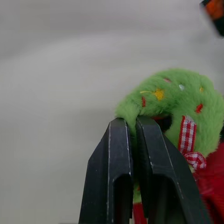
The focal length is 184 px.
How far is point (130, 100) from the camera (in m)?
0.098
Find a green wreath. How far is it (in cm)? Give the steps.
Position in the image: (179, 100)
Endpoints: (132, 91), (220, 134)
Size in the image = √((220 - 132)² + (134 - 91)²) = 98 px
True size ≈ 5.1 cm
Distance from the camera = focal length × true size / size in the image = 184 × 5.1 / 98 = 9.6 cm
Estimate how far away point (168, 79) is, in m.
0.100
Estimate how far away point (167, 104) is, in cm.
9.9
